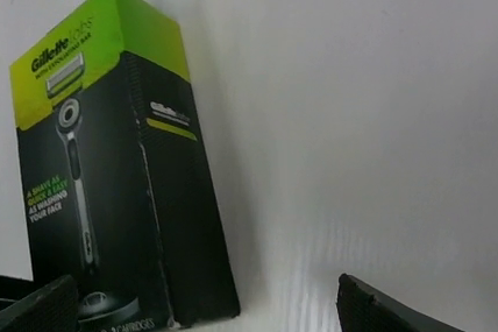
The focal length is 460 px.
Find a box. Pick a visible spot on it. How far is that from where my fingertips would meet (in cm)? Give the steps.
Where the fingertips would meet: pixel (204, 288), depth ≈ 14.9 cm
Box: pixel (121, 206), depth ≈ 21.9 cm
Ahead = object depth − fingertip depth = 21.9 − 14.9 = 7.0 cm
Right of the fingertips ≈ -4.1 cm
Down from the fingertips ≈ -2.9 cm
Distance = √(ahead² + right² + down²) = √(7.0² + (-4.1)² + (-2.9)²) = 8.6 cm
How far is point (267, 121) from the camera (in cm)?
23.9
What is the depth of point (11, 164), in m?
0.371
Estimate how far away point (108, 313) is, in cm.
21.8
